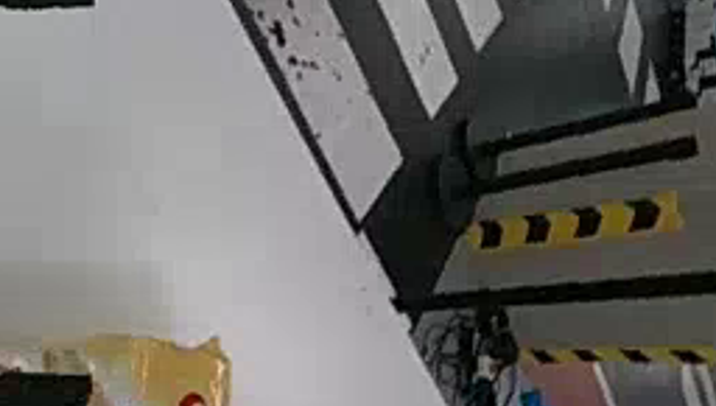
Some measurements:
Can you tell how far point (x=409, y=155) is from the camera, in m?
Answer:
2.295
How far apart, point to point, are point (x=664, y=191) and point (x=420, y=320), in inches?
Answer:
39.1
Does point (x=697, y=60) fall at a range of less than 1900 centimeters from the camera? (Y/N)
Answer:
Y.
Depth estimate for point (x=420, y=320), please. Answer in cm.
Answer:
216.4
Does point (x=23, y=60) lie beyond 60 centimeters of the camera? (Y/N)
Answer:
N.
